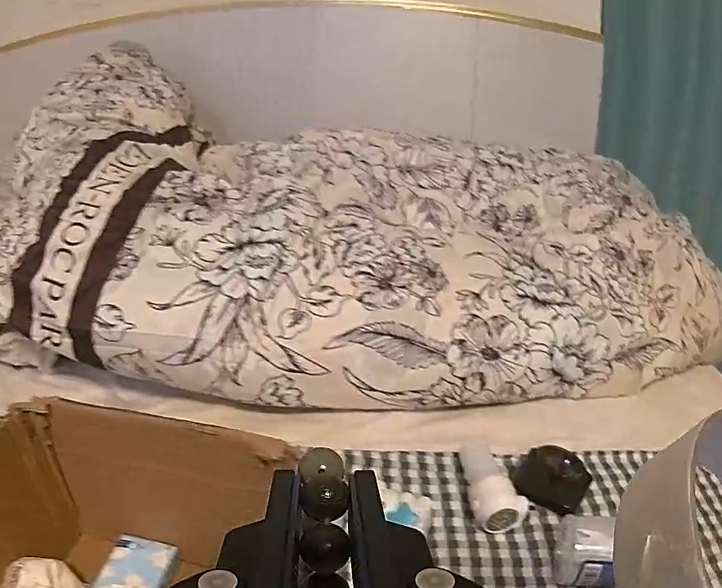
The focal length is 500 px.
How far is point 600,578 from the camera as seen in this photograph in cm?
32.2

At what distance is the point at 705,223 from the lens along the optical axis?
1.270 metres

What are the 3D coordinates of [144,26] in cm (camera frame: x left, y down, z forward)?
(54.5, -72.9, 111.4)

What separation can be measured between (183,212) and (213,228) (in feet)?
0.155

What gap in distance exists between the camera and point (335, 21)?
3.647 ft

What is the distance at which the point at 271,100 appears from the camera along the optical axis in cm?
118.9

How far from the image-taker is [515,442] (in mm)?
530

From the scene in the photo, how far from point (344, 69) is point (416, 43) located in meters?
0.187

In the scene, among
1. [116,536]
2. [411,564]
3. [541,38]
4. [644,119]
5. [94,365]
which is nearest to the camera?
[411,564]

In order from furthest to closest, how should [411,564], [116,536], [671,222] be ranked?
[671,222], [116,536], [411,564]

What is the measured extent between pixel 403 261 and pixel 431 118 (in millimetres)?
731

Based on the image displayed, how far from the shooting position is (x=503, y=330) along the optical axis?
574mm

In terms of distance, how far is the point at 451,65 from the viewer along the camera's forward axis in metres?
1.140

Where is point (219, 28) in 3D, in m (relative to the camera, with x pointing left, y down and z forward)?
(0.340, -0.687, 1.120)

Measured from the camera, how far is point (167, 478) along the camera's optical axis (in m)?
0.317

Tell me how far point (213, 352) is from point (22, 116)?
4.090ft

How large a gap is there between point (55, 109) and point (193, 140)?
276 millimetres

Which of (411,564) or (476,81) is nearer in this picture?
(411,564)

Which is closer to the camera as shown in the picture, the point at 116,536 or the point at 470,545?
the point at 116,536

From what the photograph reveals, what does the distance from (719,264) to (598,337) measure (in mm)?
1134

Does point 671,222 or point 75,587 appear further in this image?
point 671,222

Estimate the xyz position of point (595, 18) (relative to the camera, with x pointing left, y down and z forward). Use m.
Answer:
(-0.610, -0.724, 1.058)

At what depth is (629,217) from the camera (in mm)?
725
